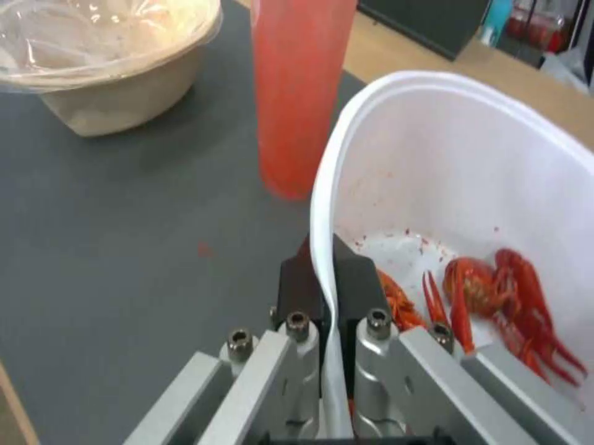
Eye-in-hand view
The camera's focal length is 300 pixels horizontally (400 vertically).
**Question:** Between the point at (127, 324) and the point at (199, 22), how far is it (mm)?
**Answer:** 230 millimetres

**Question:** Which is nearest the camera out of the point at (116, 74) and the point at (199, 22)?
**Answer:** the point at (116, 74)

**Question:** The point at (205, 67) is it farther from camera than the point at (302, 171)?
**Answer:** yes

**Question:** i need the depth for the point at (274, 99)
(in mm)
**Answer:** 219 millimetres

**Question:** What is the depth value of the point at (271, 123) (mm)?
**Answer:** 235 millimetres

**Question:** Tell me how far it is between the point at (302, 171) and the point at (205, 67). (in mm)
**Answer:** 205 millimetres

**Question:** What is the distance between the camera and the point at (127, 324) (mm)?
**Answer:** 213 millimetres

